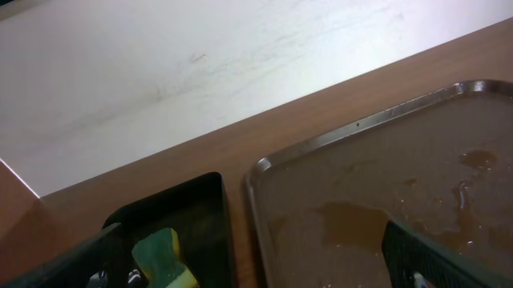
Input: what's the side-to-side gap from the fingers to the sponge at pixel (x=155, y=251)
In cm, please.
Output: left 12.1 centimetres
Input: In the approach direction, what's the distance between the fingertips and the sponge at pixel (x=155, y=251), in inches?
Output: 5.9 inches
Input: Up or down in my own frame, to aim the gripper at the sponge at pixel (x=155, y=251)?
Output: down
